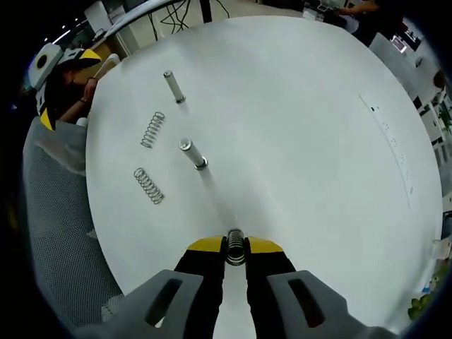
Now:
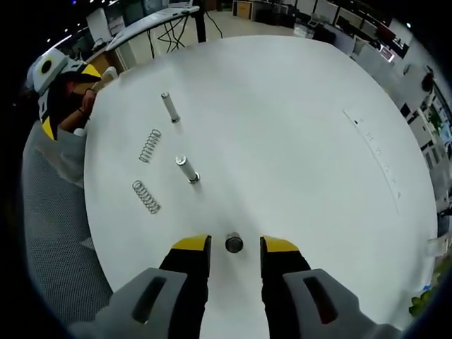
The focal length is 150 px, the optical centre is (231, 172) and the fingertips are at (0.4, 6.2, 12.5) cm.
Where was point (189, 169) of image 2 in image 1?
[195, 154]
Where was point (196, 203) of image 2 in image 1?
[203, 191]
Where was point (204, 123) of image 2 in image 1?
[212, 103]
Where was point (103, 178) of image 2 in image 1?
[105, 167]
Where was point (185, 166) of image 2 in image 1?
[190, 151]
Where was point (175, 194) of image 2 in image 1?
[180, 182]
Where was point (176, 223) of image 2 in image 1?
[182, 214]
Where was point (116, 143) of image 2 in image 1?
[118, 129]
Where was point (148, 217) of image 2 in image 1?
[151, 207]
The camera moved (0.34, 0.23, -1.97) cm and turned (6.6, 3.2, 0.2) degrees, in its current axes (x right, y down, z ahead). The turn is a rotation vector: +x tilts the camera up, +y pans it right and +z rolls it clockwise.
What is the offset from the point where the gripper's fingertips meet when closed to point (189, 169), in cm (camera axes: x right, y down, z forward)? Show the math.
Match in image 1: (195, 154)
Lens distortion: small
Corrected for the turn = (195, 154) rotated by (-6.6, -3.2, -0.2) degrees = (186, 171)
Parallax in x = 186 - 189 = -3 px, too small to triangulate
Estimated depth ~ 15.7 cm
Right of the camera = (x - centre x) * depth / focal length = (189 - 231) * 15.7 / 150 = -4.4 cm
Down from the camera = (y - centre y) * depth / focal length = (169 - 172) * 15.7 / 150 = -0.3 cm
Offset = (right, down, depth) - fingertips = (-4.4, -0.3, 15.7) - (0.4, 6.2, 12.5) = (-4.8, -6.5, 3.2) cm
Would closing now pinch that exact spot? no
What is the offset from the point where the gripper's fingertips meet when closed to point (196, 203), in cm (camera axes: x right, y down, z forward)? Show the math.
Match in image 1: (203, 191)
Lens distortion: small
Corrected for the turn = (203, 191) rotated by (-6.6, -3.2, -0.2) degrees = (194, 209)
Parallax in y = 209 - 203 = 6 px, too small to triangulate
Estimated depth ~ 18.3 cm
Right of the camera ~ -4.4 cm
Down from the camera ~ 4.0 cm
Offset = (right, down, depth) - fingertips = (-4.4, 4.0, 18.3) - (0.4, 6.2, 12.5) = (-4.8, -2.2, 5.8) cm
Would closing now pinch that exact spot? no
